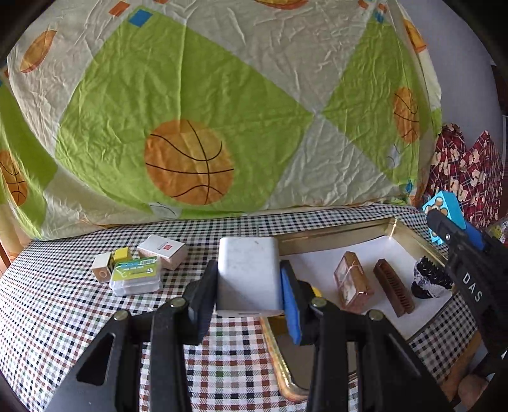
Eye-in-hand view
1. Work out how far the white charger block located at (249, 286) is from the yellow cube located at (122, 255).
About 9.9 inches.
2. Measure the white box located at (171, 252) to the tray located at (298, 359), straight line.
About 8.7 inches.
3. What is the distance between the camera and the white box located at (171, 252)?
About 10.6 inches.
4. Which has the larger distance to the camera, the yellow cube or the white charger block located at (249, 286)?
The yellow cube.
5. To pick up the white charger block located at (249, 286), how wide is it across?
About 1.4 inches.
